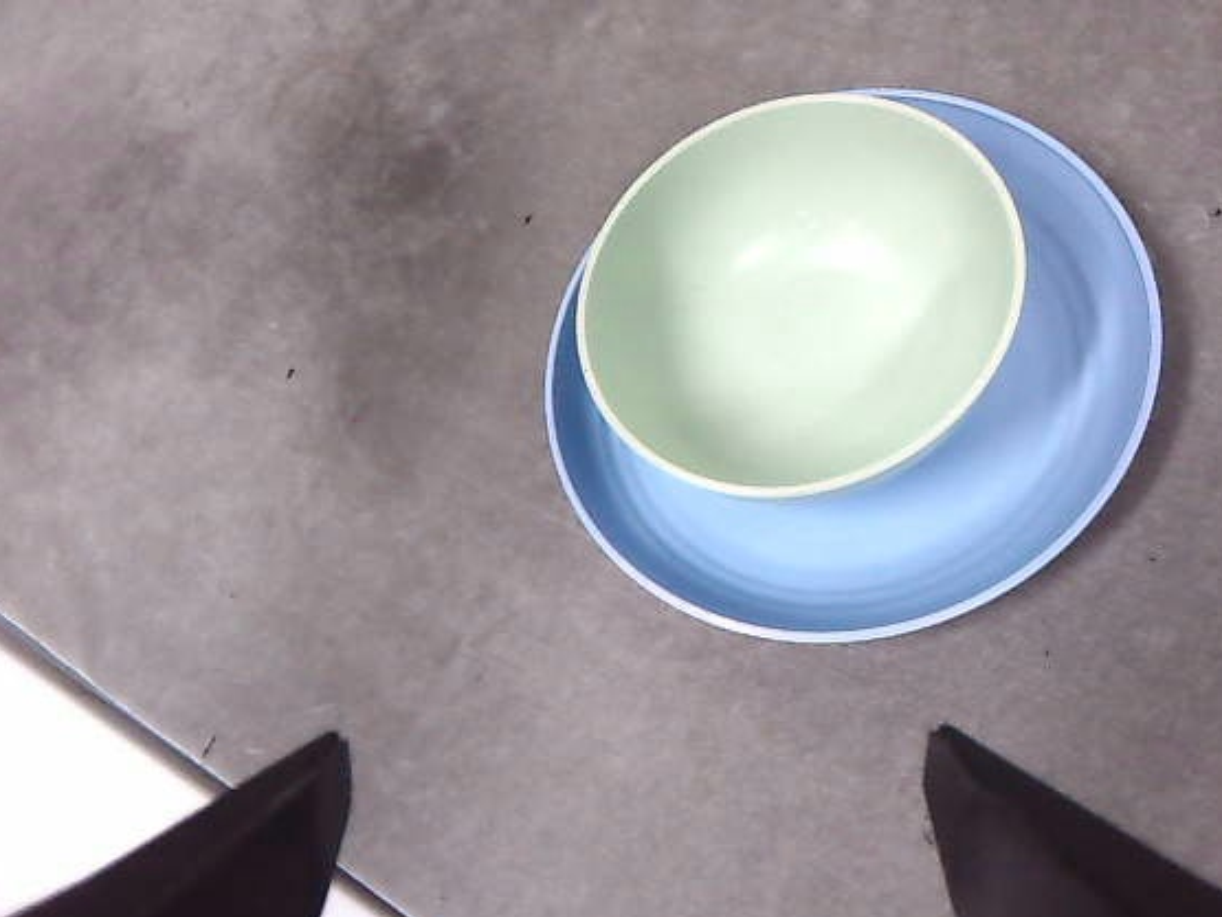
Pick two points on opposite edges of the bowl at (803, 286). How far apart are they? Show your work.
True span ~ 13.8 cm
Edge pixels: (581, 296), (1020, 296)
Span in pixels = 1020 - 581 = 439 px
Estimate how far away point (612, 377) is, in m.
0.329
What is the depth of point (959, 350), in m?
0.329
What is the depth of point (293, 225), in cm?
45.4
